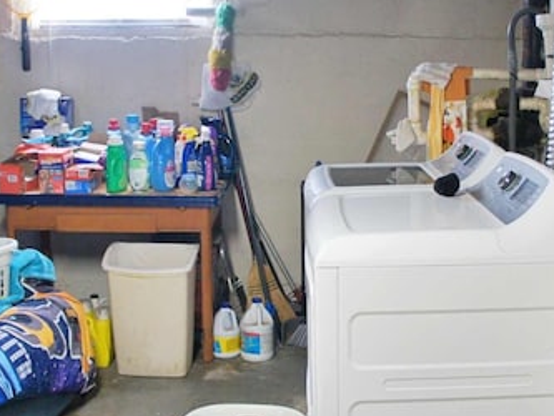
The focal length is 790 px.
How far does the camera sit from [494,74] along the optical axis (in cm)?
298

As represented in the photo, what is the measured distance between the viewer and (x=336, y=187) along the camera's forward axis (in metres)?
2.45

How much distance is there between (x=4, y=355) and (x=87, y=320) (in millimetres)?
643

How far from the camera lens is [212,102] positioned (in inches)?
162

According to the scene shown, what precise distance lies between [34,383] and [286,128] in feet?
6.32

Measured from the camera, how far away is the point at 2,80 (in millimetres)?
4323

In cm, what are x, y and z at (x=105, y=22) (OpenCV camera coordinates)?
(-90, -98, 425)

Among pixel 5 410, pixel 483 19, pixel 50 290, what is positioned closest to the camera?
pixel 5 410

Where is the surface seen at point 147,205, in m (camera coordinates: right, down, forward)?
(-0.59, -0.01, 3.72)

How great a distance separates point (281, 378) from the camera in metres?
3.61

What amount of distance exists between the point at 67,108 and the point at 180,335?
144 centimetres

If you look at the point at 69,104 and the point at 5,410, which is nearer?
the point at 5,410

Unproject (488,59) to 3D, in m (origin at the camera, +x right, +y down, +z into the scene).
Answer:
(1.11, -0.78, 4.09)

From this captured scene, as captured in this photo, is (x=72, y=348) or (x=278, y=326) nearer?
(x=72, y=348)

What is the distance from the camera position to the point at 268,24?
4129 millimetres

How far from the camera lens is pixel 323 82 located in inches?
163

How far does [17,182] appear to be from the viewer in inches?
149

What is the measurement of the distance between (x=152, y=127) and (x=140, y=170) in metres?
0.32

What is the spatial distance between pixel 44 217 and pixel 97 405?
938mm

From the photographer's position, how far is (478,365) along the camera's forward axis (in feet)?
6.12

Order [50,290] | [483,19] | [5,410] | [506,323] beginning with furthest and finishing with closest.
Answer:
1. [483,19]
2. [50,290]
3. [5,410]
4. [506,323]

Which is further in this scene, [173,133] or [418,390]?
[173,133]

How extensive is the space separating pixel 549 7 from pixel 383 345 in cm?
198
